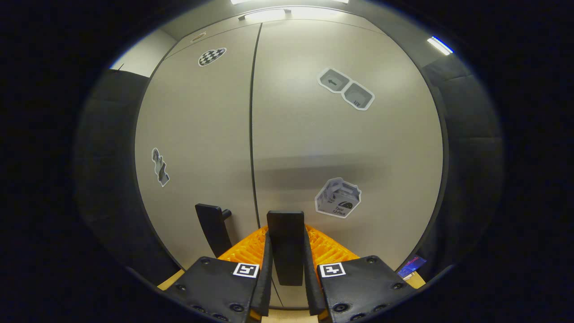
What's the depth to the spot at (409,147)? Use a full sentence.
Judging by eye, the spot at (409,147) is 0.119 m from the camera.
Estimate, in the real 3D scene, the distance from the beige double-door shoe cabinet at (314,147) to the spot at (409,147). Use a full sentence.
Going straight from the beige double-door shoe cabinet at (314,147) to the spot at (409,147) covers 0.115 m.
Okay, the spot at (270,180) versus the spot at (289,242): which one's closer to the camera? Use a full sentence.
Weighing the spot at (270,180) against the spot at (289,242) for camera distance, the nearer is the spot at (289,242).
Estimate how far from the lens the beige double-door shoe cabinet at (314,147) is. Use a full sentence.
The picture puts the beige double-door shoe cabinet at (314,147) at a depth of 0.131 m.
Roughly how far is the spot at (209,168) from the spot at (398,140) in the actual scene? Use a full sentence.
The distance separating the spot at (209,168) and the spot at (398,140) is roughly 0.212 m.
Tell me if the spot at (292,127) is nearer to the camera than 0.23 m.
yep
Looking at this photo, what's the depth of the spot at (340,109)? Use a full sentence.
From the lens, the spot at (340,109) is about 0.125 m away.
